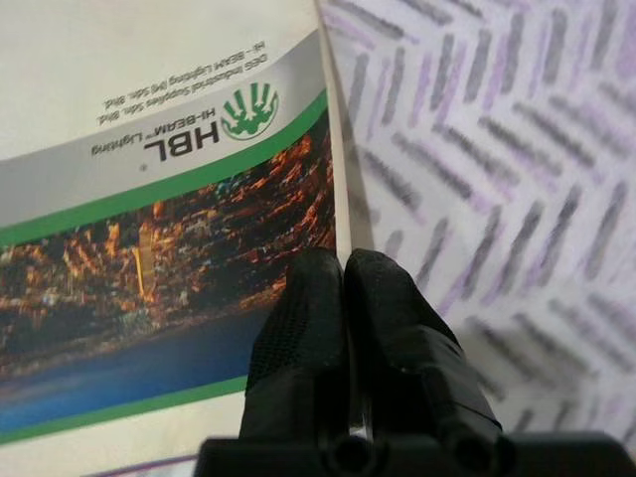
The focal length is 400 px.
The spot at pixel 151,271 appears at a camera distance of 5.2 inches.
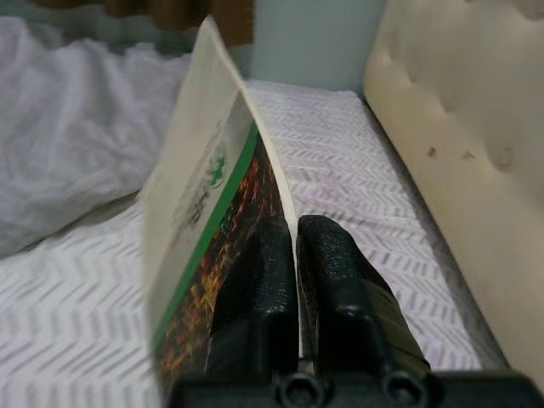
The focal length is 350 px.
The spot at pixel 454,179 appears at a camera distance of 18.9 inches.
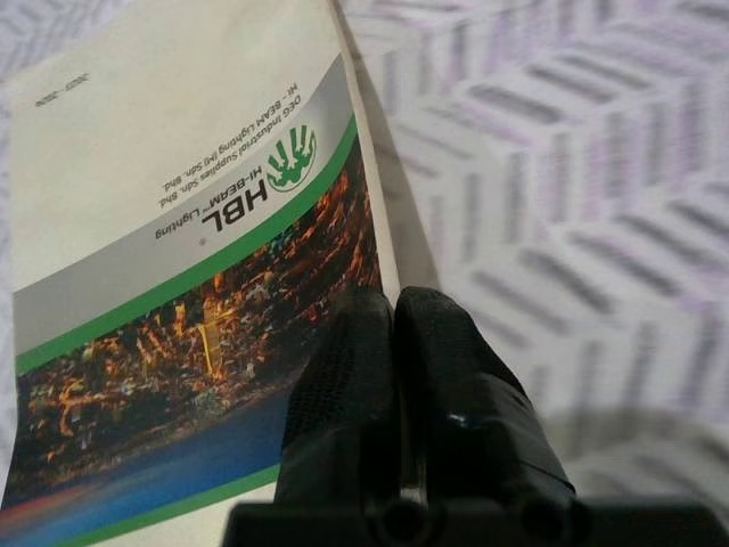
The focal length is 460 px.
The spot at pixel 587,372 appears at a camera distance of 4.6 inches.
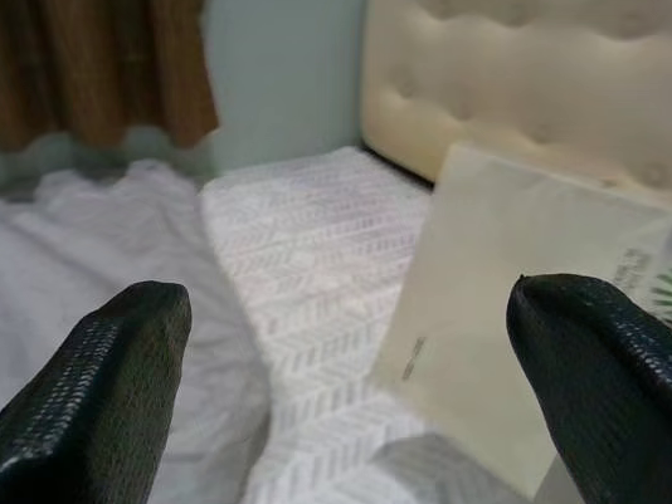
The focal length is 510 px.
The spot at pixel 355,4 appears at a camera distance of 38.8 inches.
